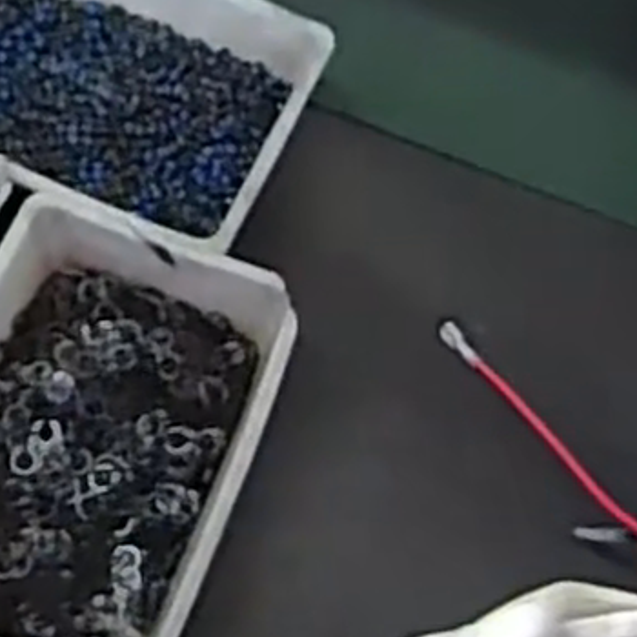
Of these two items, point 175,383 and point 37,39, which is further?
point 37,39

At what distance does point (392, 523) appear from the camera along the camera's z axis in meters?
0.635

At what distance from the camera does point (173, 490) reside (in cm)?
60.0

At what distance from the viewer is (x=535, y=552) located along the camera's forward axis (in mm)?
622

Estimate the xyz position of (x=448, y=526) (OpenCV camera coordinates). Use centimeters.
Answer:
(6.0, 9.8, 63.3)

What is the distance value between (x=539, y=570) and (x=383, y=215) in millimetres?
186

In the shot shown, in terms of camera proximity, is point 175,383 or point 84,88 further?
point 84,88

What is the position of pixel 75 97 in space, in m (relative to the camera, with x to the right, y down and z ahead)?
(-0.127, -0.116, 0.689)

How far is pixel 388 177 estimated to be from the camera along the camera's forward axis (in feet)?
2.204

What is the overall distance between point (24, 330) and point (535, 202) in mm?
253

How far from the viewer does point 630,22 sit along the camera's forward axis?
0.805 meters

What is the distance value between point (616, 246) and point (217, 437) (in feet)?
0.676

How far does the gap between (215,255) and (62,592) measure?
16.7 centimetres

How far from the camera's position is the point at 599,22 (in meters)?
0.809

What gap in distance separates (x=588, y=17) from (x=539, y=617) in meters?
0.497

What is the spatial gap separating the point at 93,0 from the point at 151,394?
231 millimetres

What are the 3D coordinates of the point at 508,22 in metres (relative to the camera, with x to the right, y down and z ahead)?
(0.111, -0.175, 0.811)

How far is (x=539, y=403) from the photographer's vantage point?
64.8cm

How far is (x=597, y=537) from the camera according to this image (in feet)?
2.012

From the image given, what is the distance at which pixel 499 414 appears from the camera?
0.647 m
